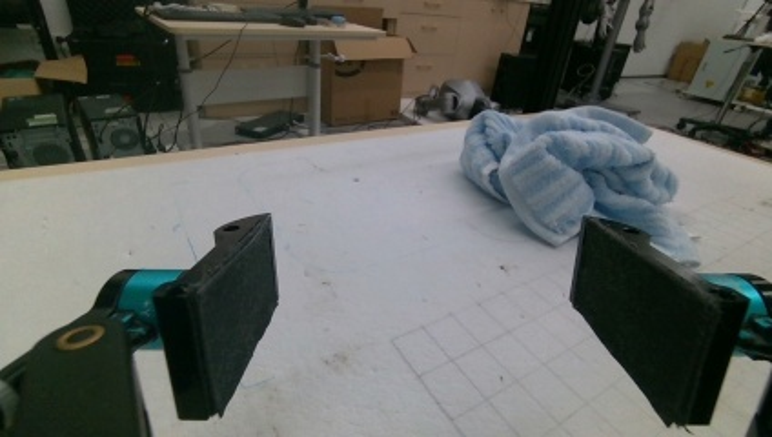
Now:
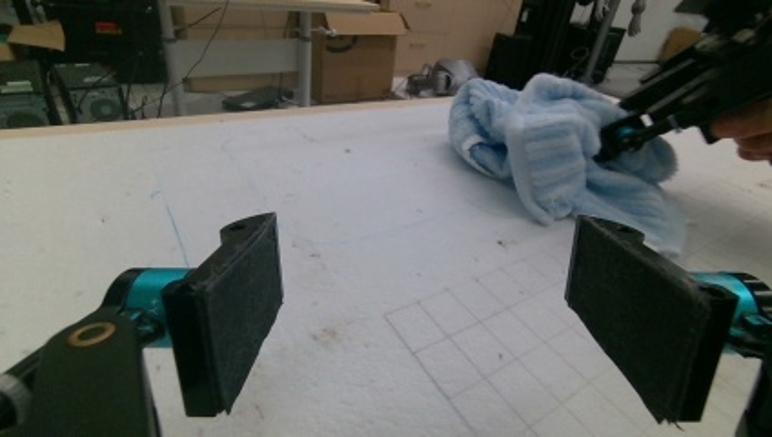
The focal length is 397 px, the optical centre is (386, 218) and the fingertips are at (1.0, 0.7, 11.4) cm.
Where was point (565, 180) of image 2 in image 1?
[567, 200]
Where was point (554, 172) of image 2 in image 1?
[555, 196]
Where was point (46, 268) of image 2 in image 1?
[81, 300]
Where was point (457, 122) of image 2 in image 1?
[476, 149]
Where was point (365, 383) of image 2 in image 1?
[373, 405]
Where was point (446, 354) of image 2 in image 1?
[450, 376]
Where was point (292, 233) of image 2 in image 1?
[304, 263]
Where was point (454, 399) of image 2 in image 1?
[457, 420]
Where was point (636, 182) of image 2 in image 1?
[643, 205]
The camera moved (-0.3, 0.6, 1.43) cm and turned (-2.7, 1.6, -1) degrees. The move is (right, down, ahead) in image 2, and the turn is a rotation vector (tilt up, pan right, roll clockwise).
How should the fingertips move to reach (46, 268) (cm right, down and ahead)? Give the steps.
In image 1: (81, 300)
Lens distortion: small
Without the rotation = (81, 300) rotated by (2.7, -1.6, 1) degrees = (64, 277)
Disparity in x = 64 − 46 = 18 px
Pixels from centre = 64 − 386 = -322 px
Depth = (focal length × move right − pixels from centre × move ahead) ÷ disparity = (397 × (-0.3) − (-322) × 1.43) ÷ 18 = (-119.1 − (-460.46)) ÷ 18 = 341.36 ÷ 18 = 19.0 cm
Right of the camera ≈ -16.5 cm
Down from the camera ≈ 2.4 cm
From the fingertips = (right, down, depth) − fingertips = (-16.5, 2.4, 19.0) − (1.0, 0.7, 11.4) = (-17.5, 1.7, 7.6) cm
Between the fingers? no
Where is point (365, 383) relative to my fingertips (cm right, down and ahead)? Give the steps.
In image 1: (373, 405)
Lens distortion: small
Without the rotation = (373, 405) rotated by (2.7, -1.6, 1) degrees = (359, 383)
Disparity in x = 359 − 365 = -6 px, too small to triangulate
Depth ≈ 15.5 cm
Right of the camera = (x − centre x) × depth ÷ focal length = (365 − 386) × 15.5 ÷ 397 = -0.8 cm
Down from the camera = (y − centre y) × depth ÷ focal length = (383 − 218) × 15.5 ÷ 397 = 6.4 cm
From the fingertips = (right, down, depth) − fingertips = (-0.8, 6.4, 15.5) − (1.0, 0.7, 11.4) = (-1.8, 5.7, 4.1) cm
Between the fingers? no
